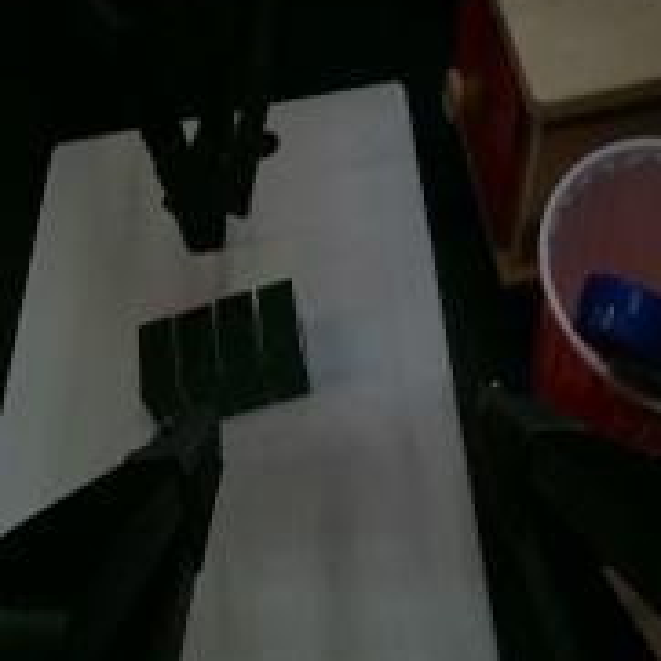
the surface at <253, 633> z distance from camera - 26 centimeters
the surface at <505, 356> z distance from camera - 32 centimeters
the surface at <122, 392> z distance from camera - 33 centimeters
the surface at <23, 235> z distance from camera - 40 centimeters
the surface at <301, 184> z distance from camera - 39 centimeters
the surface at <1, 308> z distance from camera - 37 centimeters
